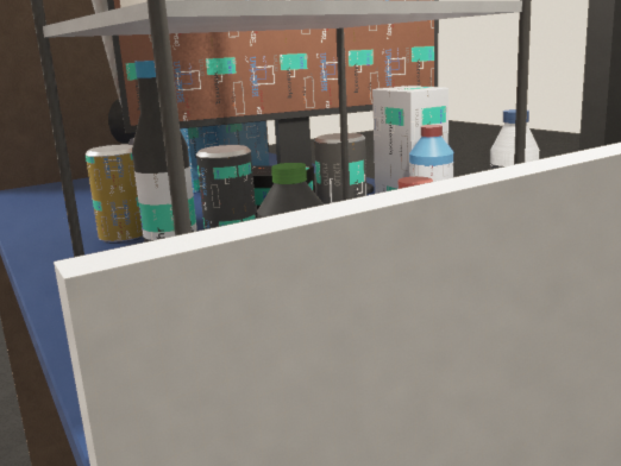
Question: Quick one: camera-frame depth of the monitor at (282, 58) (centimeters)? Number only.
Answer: 95.0

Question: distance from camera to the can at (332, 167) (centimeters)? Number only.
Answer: 84.3

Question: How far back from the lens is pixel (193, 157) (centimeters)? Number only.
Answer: 103.9

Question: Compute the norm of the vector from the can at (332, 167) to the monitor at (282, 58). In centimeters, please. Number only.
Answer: 22.7

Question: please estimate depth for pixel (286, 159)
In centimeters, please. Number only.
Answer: 100.8

